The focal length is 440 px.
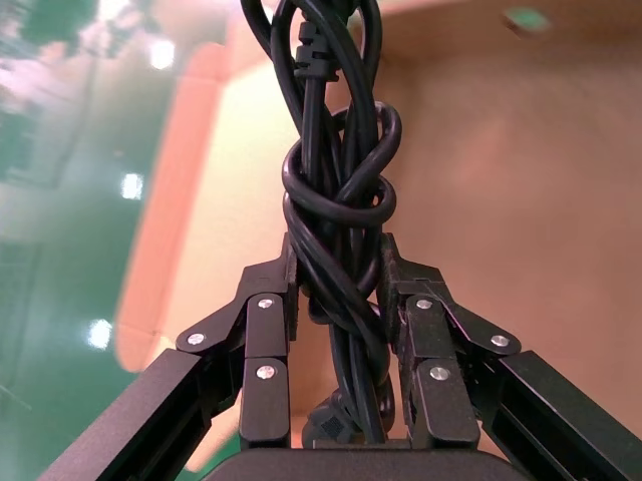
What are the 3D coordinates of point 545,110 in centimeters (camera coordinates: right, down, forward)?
(11.4, -6.6, 22.3)

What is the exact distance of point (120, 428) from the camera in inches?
3.25

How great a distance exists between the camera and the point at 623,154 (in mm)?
202

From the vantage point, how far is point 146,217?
15.39 inches

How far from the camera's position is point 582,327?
0.659 ft

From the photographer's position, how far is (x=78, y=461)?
76 mm

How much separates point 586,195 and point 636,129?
0.116 feet

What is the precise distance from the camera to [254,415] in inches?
3.31

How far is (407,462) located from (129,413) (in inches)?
2.16

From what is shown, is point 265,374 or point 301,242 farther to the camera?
point 301,242

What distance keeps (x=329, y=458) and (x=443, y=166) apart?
20.3 centimetres

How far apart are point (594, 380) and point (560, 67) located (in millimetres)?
152

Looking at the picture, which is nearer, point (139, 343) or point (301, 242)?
point (301, 242)

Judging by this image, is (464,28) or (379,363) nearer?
(379,363)

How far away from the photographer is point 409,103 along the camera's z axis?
26.4 cm

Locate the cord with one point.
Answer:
[339,199]

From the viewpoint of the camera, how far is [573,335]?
0.202 metres

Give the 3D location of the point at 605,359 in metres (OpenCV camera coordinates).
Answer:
(0.127, 0.053, 0.194)
